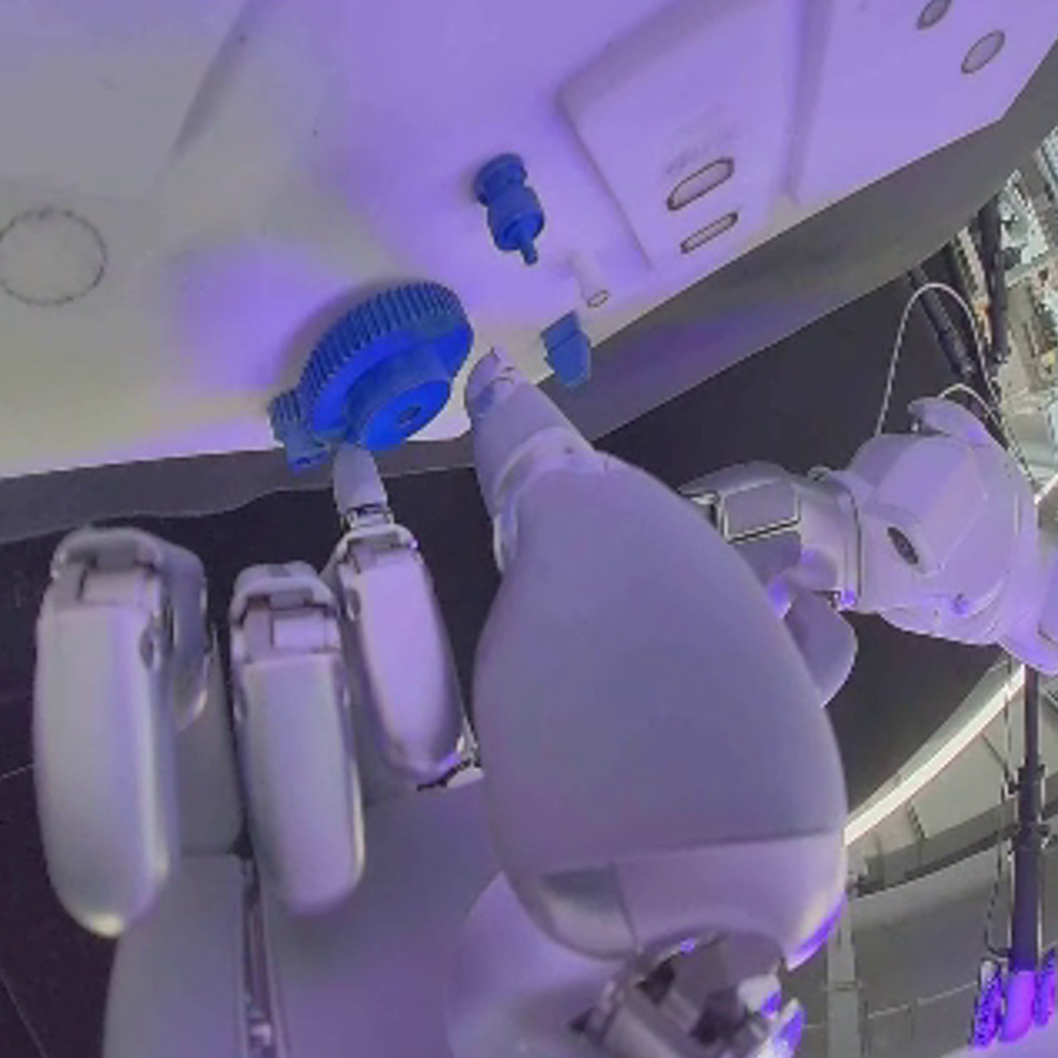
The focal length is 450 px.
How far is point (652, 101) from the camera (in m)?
0.09
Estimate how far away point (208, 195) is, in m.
0.07
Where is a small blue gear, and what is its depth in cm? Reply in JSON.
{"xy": [388, 368], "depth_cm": 13.5}
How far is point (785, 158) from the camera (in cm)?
12.4
